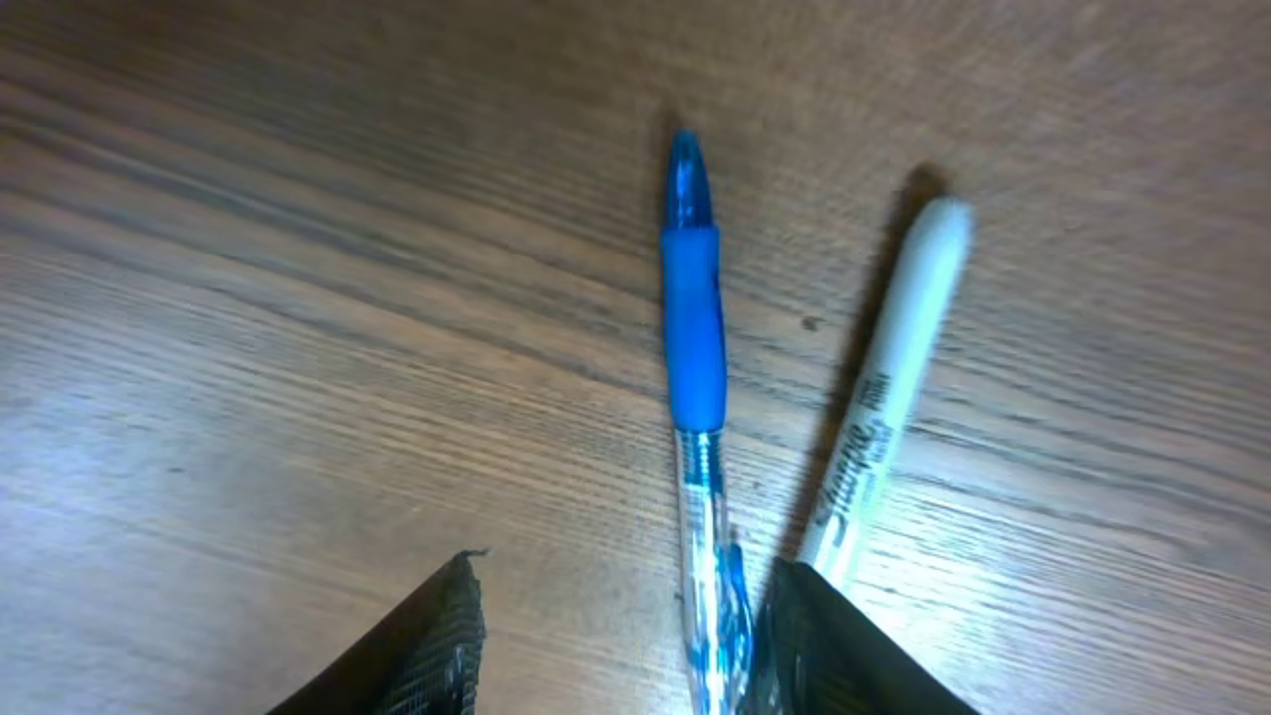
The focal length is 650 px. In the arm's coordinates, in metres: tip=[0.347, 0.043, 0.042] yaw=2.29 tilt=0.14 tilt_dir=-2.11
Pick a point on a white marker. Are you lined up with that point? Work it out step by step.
White marker: pixel (938, 241)
Going straight down, the gripper lands at: (640, 442)
Gap right in the image ≈ 0.055 m
Gap up in the image ≈ 0.046 m
Image right, in the arm's axes = (cos(yaw), sin(yaw)) = (cos(2.29), sin(2.29)) = (-0.659, 0.752)
Image up, in the arm's axes = (-sin(yaw), cos(yaw)) = (-0.752, -0.659)
Move = gap right × image right + gap up × image up = 0.055 × (-0.659, 0.752) + 0.046 × (-0.752, -0.659) = (-0.071, 0.011) m
New position = tip + move = (0.347, 0.043) + (-0.071, 0.011) = (0.276, 0.054) m
Distance to move = √((-0.071)² + 0.011²) = 0.072 m
Lined up (within 0.02 m)? 0.072 ≥ 0.02, so no
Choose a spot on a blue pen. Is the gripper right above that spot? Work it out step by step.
Blue pen: pixel (717, 612)
Going straight down, the gripper lands at: (640, 442)
Gap right in the image ≈ 0.019 m
Gap up in the image ≈ -0.042 m
Image right, in the arm's axes = (cos(yaw), sin(yaw)) = (cos(2.29), sin(2.29)) = (-0.659, 0.752)
Image up, in the arm's axes = (-sin(yaw), cos(yaw)) = (-0.752, -0.659)
Move = gap right × image right + gap up × image up = 0.019 × (-0.659, 0.752) + (-0.042) × (-0.752, -0.659) = (0.019, 0.042) m
New position = tip + move = (0.347, 0.043) + (0.019, 0.042) = (0.366, 0.085) m
Distance to move = √(0.019² + 0.042²) = 0.046 m
Lined up (within 0.02 m)? 0.046 ≥ 0.02, so no
